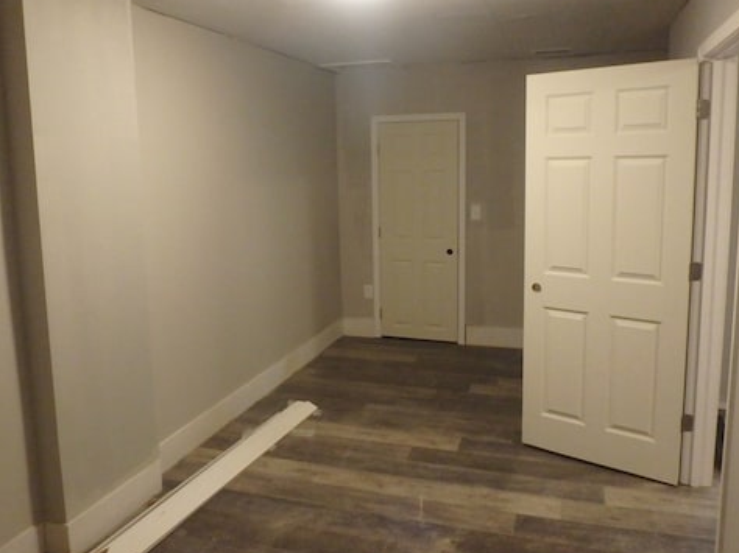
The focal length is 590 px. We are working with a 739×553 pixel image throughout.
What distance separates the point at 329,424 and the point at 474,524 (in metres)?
1.26

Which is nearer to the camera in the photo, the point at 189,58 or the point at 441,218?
the point at 189,58

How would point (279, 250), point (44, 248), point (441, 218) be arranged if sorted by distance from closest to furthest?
point (44, 248) → point (279, 250) → point (441, 218)

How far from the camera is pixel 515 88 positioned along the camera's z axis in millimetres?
4790

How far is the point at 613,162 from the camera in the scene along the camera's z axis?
289cm

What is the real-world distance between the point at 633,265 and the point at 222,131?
8.01ft

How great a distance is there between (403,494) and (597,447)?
107 centimetres

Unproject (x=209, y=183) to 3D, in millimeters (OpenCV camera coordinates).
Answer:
(-951, -558, 3493)

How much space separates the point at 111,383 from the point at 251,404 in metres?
1.42

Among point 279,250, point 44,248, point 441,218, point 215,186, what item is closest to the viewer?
point 44,248

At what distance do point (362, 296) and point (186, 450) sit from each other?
2480 mm

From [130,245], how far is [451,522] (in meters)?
1.94

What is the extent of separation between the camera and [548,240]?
316 cm

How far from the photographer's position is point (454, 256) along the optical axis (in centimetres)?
522

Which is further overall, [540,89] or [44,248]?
[540,89]

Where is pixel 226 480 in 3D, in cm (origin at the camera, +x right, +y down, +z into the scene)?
(-73, 104, 309)

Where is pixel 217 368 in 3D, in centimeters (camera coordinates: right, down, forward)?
(-94, 56, 367)

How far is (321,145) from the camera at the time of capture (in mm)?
5038

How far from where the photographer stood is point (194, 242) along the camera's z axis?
3387 millimetres

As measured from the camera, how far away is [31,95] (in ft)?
7.21

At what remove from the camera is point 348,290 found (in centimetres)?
556

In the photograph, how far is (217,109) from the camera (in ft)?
11.6

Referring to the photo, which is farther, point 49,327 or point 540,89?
point 540,89
